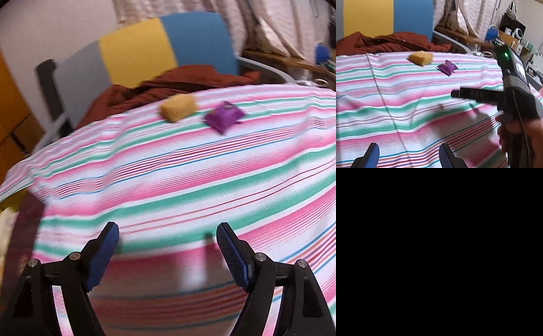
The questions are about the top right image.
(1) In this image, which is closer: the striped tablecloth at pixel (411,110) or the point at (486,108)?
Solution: striped tablecloth at pixel (411,110)
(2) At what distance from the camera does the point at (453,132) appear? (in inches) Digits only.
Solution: 9.2
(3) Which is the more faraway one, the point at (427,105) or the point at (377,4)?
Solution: point at (377,4)
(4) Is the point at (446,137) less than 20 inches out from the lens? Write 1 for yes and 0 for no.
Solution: 1
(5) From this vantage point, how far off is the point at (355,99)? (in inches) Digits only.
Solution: 9.0
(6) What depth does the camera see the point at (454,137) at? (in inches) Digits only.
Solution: 8.9
